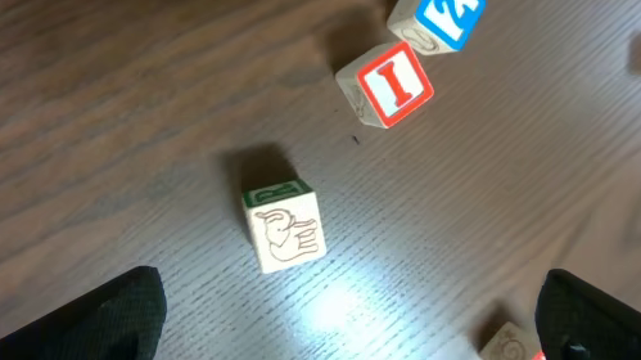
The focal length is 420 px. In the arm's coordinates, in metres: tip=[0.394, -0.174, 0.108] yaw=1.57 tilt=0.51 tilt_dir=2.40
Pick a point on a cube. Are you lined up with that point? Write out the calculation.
Cube: pixel (280, 205)
Going straight down, the gripper lands at: (271, 205)
Error right in the image ≈ 0.004 m
Error up in the image ≈ -0.001 m
Image right, in the arm's axes = (cos(yaw), sin(yaw)) = (cos(1.57), sin(1.57)) = (0.001, 1.000)
Image up, in the arm's axes = (-sin(yaw), cos(yaw)) = (-1.000, 0.001)
Move = error right × image right + error up × image up = 0.004 × (0.001, 1.000) + (-0.001) × (-1.000, 0.001) = (0.001, 0.004) m
New position = tip + move = (0.394, -0.174) + (0.001, 0.004) = (0.395, -0.170) m
Distance to move = √(0.001² + 0.004²) = 0.004 m
Lined up (within 0.02 m)? 0.004 < 0.02, so yes
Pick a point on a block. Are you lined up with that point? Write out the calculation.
Block: pixel (439, 7)
Going straight down, the gripper lands at: (271, 205)
Error right in the image ≈ 0.076 m
Error up in the image ≈ 0.087 m
Image right, in the arm's axes = (cos(yaw), sin(yaw)) = (cos(1.57), sin(1.57)) = (0.001, 1.000)
Image up, in the arm's axes = (-sin(yaw), cos(yaw)) = (-1.000, 0.001)
Move = error right × image right + error up × image up = 0.076 × (0.001, 1.000) + 0.087 × (-1.000, 0.001) = (-0.087, 0.076) m
New position = tip + move = (0.394, -0.174) + (-0.087, 0.076) = (0.307, -0.098) m
Distance to move = √((-0.087)² + 0.076²) = 0.116 m
Lined up (within 0.02 m)? 0.116 ≥ 0.02, so no
